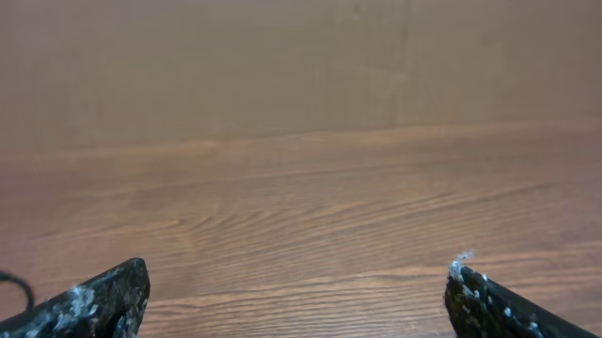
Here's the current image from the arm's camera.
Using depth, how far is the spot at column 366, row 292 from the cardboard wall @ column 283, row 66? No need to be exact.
17 inches
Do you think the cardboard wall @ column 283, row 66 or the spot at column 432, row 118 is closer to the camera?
the cardboard wall @ column 283, row 66
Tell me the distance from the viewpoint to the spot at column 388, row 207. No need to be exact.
16 inches
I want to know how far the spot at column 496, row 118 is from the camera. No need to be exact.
28 inches
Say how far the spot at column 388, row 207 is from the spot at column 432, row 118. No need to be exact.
14 inches
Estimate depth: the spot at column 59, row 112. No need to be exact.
21 inches
